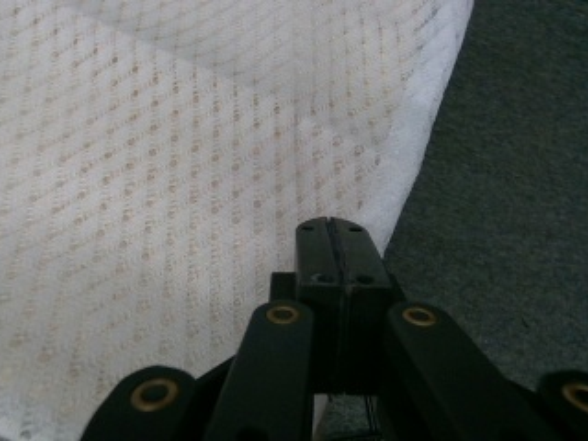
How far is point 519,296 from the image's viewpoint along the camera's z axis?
71.7 centimetres

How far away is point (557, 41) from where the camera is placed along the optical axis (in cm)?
86.5

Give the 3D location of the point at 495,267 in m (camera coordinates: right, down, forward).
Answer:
(0.365, 0.085, 0.727)

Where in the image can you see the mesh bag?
[127, 184]

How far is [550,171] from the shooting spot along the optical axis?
0.784 m

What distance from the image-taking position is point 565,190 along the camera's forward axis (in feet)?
2.545

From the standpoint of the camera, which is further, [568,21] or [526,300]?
[568,21]

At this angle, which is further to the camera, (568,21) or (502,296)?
(568,21)

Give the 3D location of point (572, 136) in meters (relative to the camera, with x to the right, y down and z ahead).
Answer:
(0.560, -0.169, 0.808)

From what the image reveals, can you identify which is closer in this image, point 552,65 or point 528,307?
point 528,307

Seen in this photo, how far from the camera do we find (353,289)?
0.259ft

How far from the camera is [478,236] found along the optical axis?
0.739m

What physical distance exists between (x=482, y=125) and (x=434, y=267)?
0.310m

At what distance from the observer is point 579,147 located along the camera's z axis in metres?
0.803

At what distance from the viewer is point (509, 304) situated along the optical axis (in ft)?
2.337

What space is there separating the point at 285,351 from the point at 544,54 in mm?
1027

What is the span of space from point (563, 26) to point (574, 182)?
14.39 inches

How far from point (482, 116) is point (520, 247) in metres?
0.270
